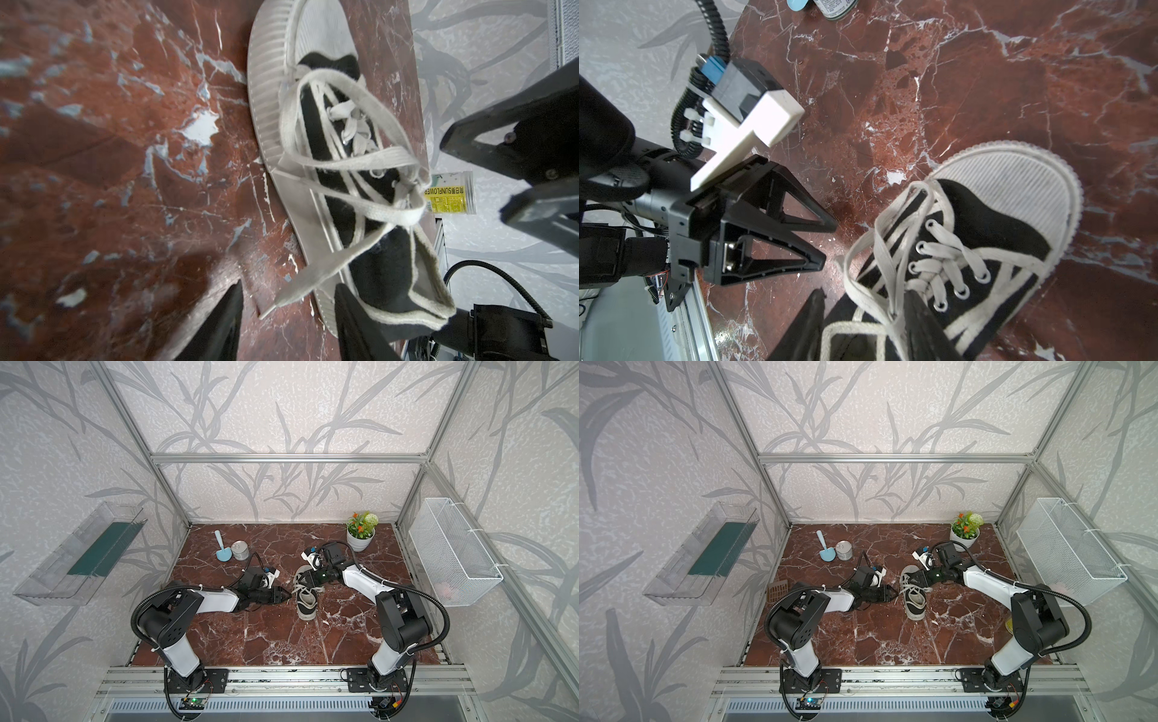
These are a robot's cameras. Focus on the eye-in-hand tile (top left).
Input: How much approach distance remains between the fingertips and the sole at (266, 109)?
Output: Roughly 0.058 m
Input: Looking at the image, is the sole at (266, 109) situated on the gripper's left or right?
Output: Left
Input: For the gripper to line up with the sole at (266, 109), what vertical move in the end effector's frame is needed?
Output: 0.070 m up
